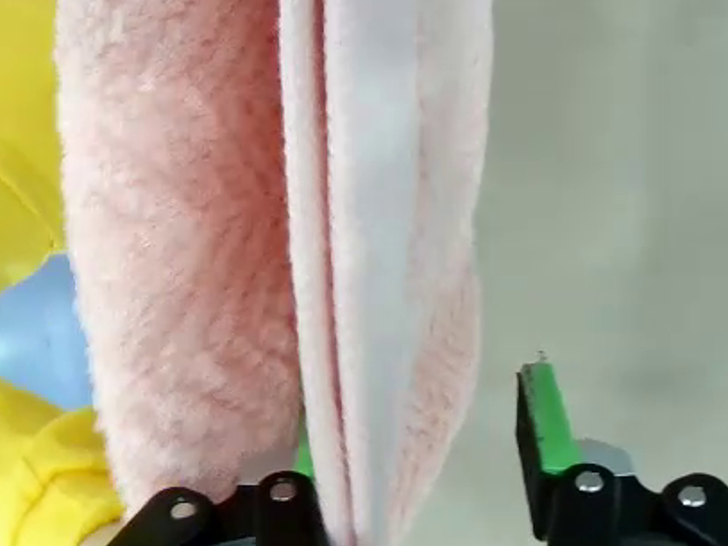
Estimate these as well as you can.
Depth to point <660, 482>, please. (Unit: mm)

About 498 mm from the camera.

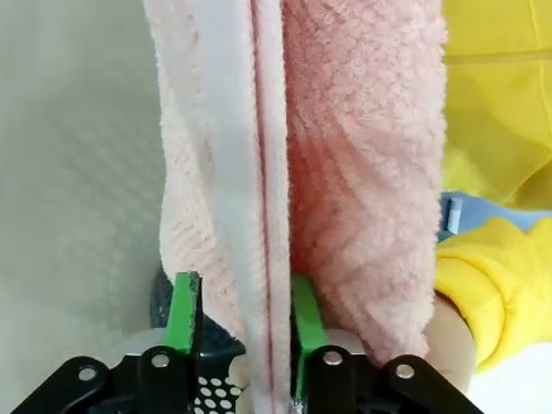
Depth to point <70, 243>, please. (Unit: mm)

About 486 mm from the camera.

